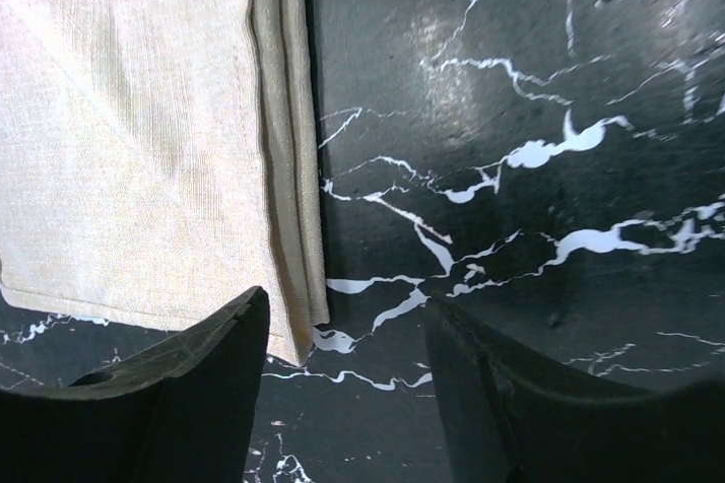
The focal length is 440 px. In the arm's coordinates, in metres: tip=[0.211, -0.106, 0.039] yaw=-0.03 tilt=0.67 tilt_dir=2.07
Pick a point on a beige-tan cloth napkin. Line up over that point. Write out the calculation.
Beige-tan cloth napkin: at (122, 102)
Going straight down, the gripper lands at: (374, 267)
Error right in the image: about -0.113 m
Error up in the image: about 0.063 m
Image right, in the arm's axes = (cos(yaw), sin(yaw)) = (cos(-0.03), sin(-0.03)) = (1.000, -0.030)
Image up, in the arm's axes = (-sin(yaw), cos(yaw)) = (0.030, 1.000)
Move = error right * image right + error up * image up = -0.113 * (1.000, -0.030) + 0.063 * (0.030, 1.000) = (-0.111, 0.066) m
New position = tip + move = (0.211, -0.106) + (-0.111, 0.066) = (0.100, -0.040) m
Distance to move = sqrt((-0.111)^2 + 0.066^2) = 0.129 m
Lined up before the move (within 0.02 m)? 0.129 >= 0.02, so no
